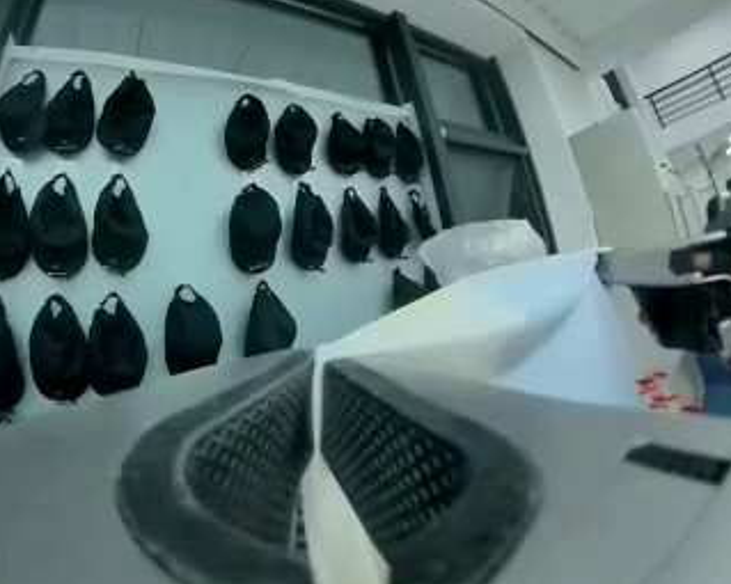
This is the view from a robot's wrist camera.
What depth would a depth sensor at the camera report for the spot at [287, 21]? 119.5cm
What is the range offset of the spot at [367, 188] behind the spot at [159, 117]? 45.5cm
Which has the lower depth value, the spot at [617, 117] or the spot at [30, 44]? The spot at [30, 44]
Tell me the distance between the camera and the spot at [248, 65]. 108.3cm
